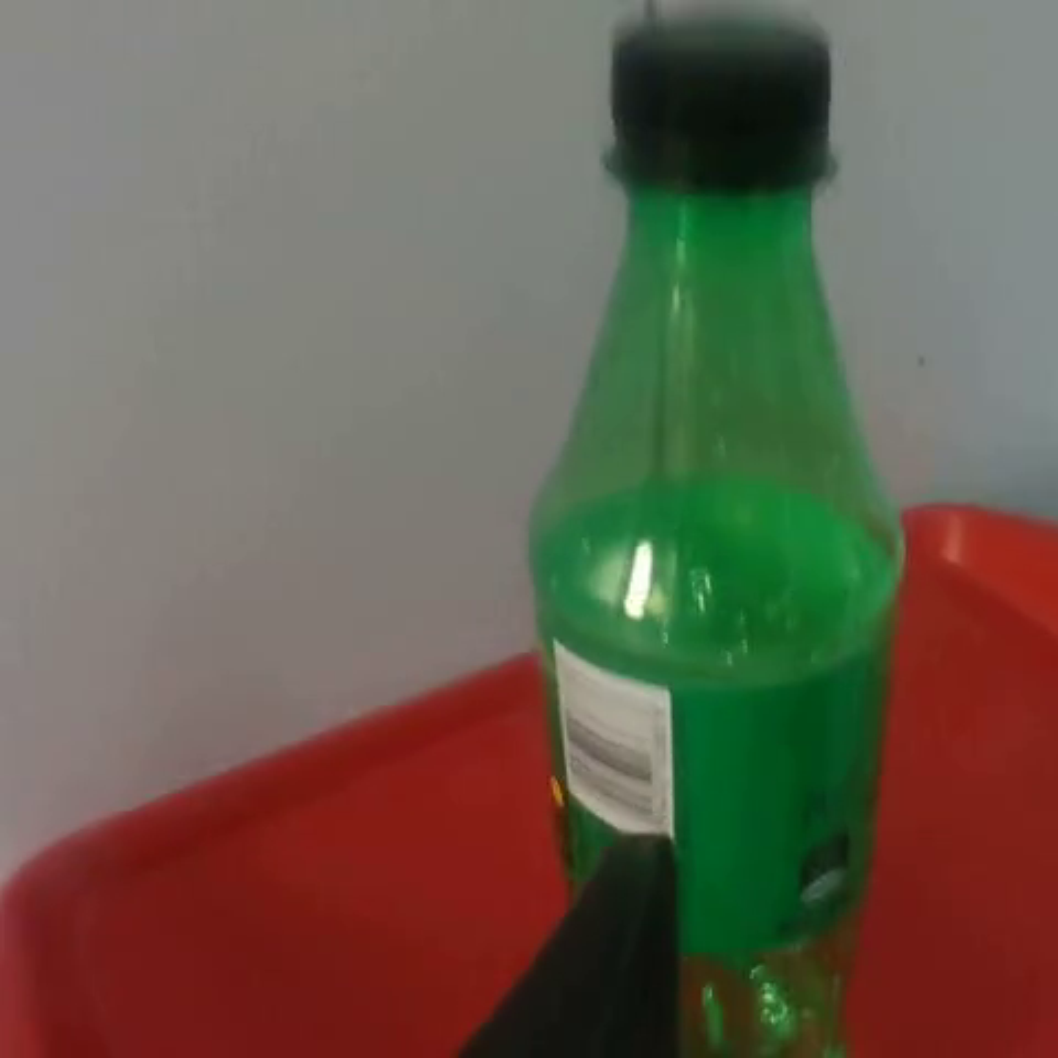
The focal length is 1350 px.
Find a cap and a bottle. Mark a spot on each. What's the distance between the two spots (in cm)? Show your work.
Cap: pixel (721, 98), depth ≈ 17.1 cm
Bottle: pixel (717, 534), depth ≈ 20.2 cm
Offset in the image plane ≈ 5.4 cm
Depth offset = 20.2 − 17.1 = 3.1 cm
Straight-line distance = √(offset in the image plane² + depth offset²) = √(5.4² + 3.1²) = 6.2 cm
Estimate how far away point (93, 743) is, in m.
0.356
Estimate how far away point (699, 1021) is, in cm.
26.1
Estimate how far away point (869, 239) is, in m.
0.429
